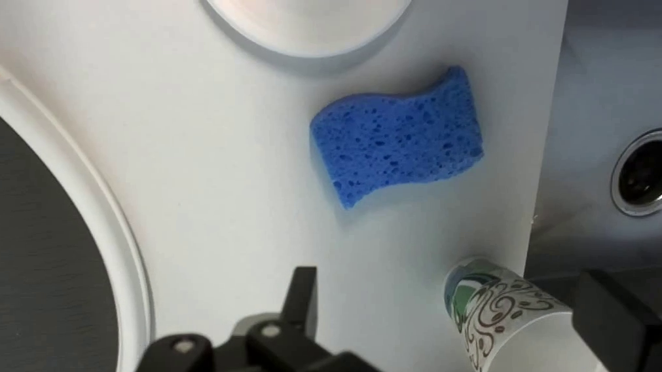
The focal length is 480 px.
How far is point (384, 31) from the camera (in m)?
0.315
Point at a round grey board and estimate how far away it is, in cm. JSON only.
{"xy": [23, 302], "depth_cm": 31.8}
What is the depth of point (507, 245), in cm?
40.7
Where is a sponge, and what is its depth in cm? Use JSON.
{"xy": [395, 139], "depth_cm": 33.3}
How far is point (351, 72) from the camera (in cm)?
32.6
